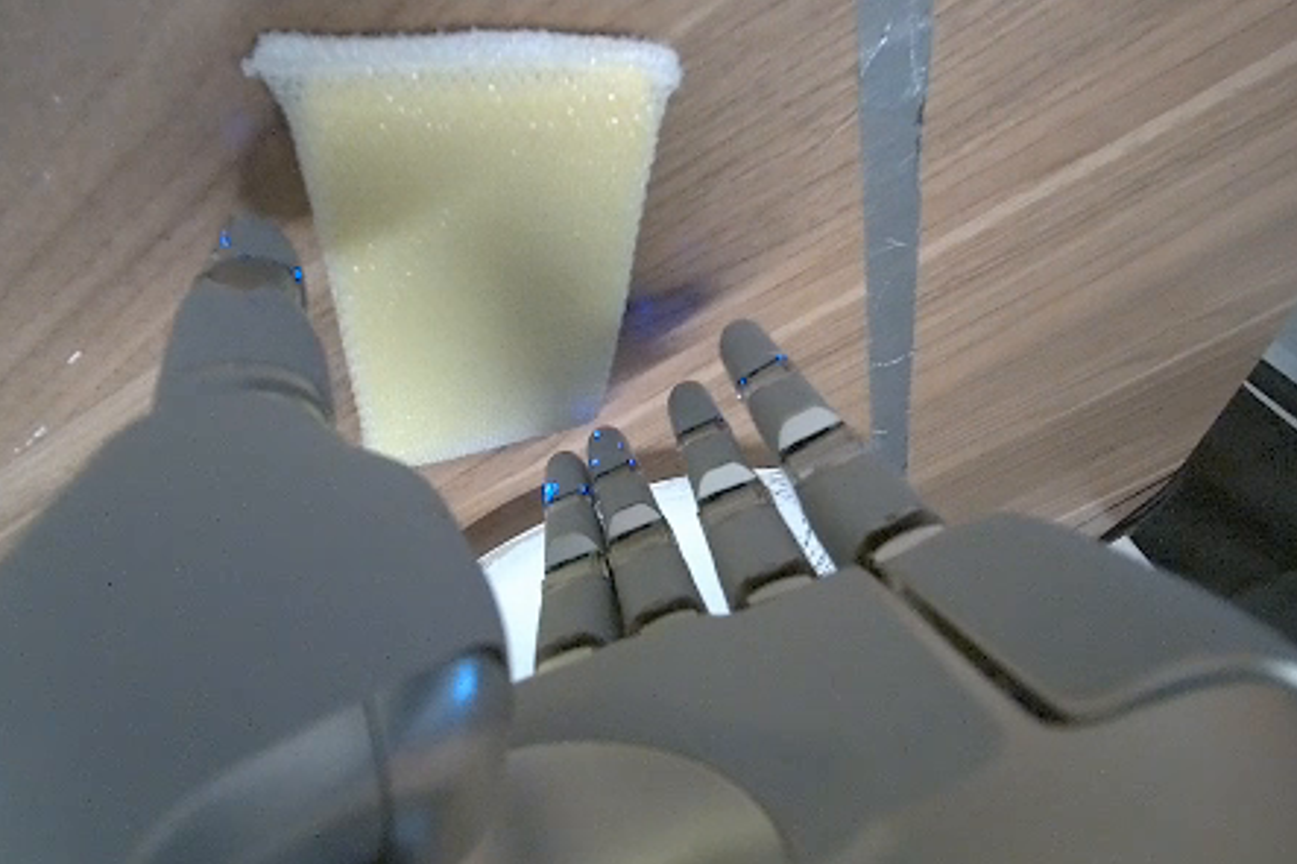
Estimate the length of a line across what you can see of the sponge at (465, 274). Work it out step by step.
True size ≈ 10.7 cm
Endpoints: (462, 33), (468, 455)
Size in pixels = √((468 − 462)² + (455 − 33)²) = 422 px
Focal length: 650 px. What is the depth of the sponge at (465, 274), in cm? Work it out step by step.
Depth = focal length × true size ÷ size in pixels = 650 × 10.7 ÷ 422 = 16.5 cm
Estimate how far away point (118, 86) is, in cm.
12.2
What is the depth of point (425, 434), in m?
0.194
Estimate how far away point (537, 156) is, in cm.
14.3
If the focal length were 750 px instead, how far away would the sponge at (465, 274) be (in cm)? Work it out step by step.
Depth = focal length × true size ÷ size in pixels = 750 × 10.7 ÷ 422 = 19.0 cm
